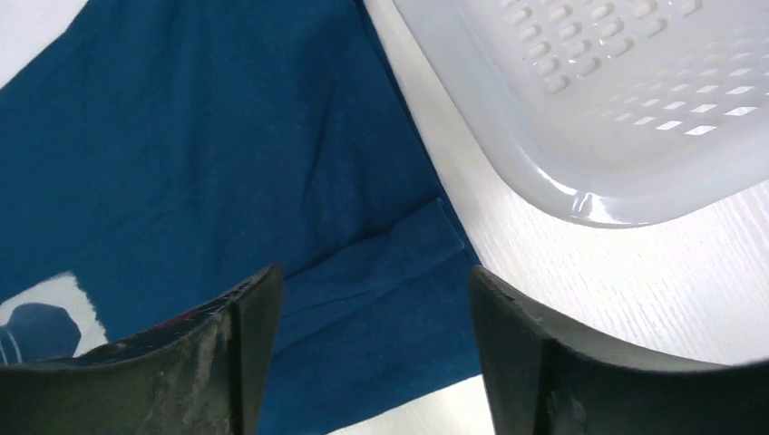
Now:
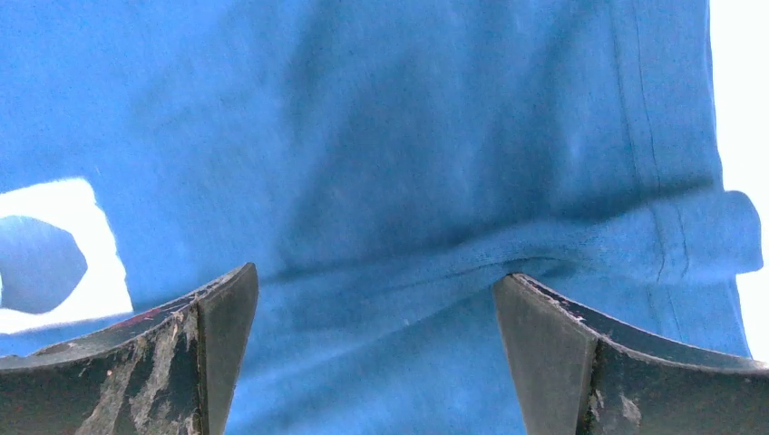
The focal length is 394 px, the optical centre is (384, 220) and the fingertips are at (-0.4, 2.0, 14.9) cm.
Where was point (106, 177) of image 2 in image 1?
[83, 266]
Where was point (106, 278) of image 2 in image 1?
[93, 336]
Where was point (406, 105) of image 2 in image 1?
[256, 184]
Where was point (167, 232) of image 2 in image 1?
[128, 296]
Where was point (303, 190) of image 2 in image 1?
[207, 249]
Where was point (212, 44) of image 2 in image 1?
[134, 169]
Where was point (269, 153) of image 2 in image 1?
[182, 229]
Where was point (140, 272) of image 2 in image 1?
[115, 327]
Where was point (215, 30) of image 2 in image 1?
[135, 161]
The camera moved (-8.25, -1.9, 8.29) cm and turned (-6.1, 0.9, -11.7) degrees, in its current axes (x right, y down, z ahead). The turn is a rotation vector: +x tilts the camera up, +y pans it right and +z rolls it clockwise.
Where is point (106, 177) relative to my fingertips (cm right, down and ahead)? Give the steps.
In image 1: (83, 266)
Lens distortion: small, but the parallax is too slight for a reliable depth
Depth by eye ≈ 18.8 cm
Right of the camera ≈ -13.5 cm
Down from the camera ≈ -2.1 cm
Offset = (right, down, depth) − fingertips = (-13.5, -2.1, 18.8) − (-0.4, 2.0, 14.9) = (-13.1, -4.1, 3.9) cm
Is that point where the fingertips would close? no
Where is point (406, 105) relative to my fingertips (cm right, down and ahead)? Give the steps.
In image 1: (256, 184)
Lens distortion: small
Corrected for the turn = (256, 184) rotated by (6.1, -0.9, 11.7) degrees = (261, 114)
Disparity in x = 261 − 406 = -145 px
Pixels from centre = 261 − 384 = -123 px
Depth = (focal length × move right − pixels from centre × move ahead) / disparity = (394 × (-8.25) − (-123) × 8.29) / (-145) = (-3250.5 − (-1019.67)) / (-145) = -2230.83 / (-145) = 15.4 cm
Right of the camera = (x − centre x) × depth / focal length = (406 − 384) × 15.4 / 394 = 0.9 cm
Down from the camera = (y − centre y) × depth / focal length = (105 − 220) × 15.4 / 394 = -4.5 cm
Offset = (right, down, depth) − fingertips = (0.9, -4.5, 15.4) − (-0.4, 2.0, 14.9) = (1.3, -6.5, 0.5) cm
Is that point where the fingertips would close? no
